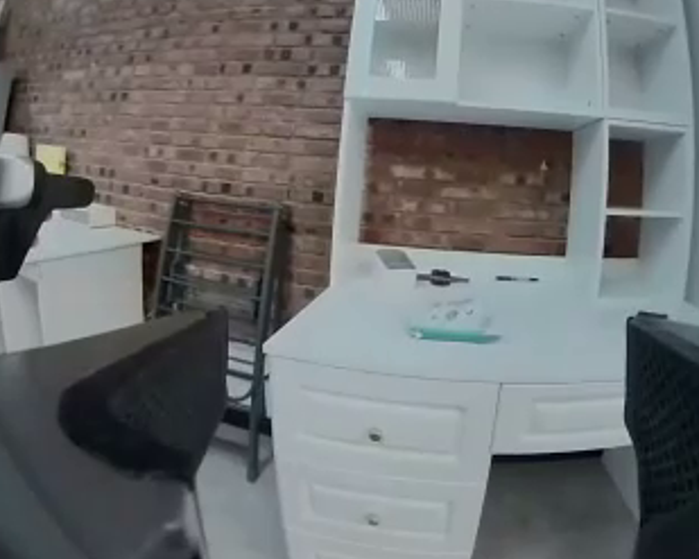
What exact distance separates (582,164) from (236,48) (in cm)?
136.1

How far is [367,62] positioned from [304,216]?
24.66 inches

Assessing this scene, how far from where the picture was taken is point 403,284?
951 mm

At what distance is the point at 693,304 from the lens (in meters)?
0.716

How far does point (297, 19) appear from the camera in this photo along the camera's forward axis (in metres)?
1.070

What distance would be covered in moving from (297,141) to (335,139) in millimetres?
149

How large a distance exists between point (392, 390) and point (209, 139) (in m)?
1.182

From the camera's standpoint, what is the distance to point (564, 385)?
52.7 centimetres

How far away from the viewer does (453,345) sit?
0.648 m

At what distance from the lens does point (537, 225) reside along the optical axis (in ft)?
3.511

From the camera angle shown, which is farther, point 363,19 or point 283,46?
point 283,46

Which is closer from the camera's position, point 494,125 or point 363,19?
point 363,19

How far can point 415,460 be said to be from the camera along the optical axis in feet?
2.056

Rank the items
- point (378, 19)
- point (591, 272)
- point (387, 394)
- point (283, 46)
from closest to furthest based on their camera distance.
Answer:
point (387, 394) < point (378, 19) < point (591, 272) < point (283, 46)

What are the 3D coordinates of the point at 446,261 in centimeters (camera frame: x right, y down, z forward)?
(31.0, -4.9, 109.1)

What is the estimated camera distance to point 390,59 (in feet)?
2.487

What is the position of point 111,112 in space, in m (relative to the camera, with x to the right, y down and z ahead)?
(-1.162, -0.682, 1.382)

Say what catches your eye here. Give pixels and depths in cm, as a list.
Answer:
- pouch (455, 329): 65.7 cm
